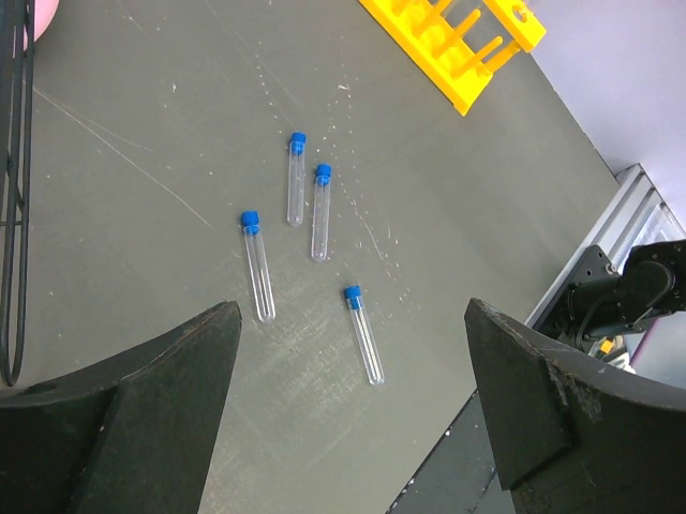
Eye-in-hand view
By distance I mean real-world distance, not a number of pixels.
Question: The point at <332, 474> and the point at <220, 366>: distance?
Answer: Around 23 centimeters

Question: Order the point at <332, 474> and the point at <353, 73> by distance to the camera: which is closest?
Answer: The point at <332, 474>

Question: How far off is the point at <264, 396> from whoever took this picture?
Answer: Around 31 centimeters

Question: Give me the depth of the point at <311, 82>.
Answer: Around 40 centimeters

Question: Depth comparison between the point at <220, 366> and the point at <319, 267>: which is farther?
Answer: The point at <319, 267>

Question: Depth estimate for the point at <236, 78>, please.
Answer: Around 37 centimeters

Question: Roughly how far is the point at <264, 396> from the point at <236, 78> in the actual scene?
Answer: Around 27 centimeters

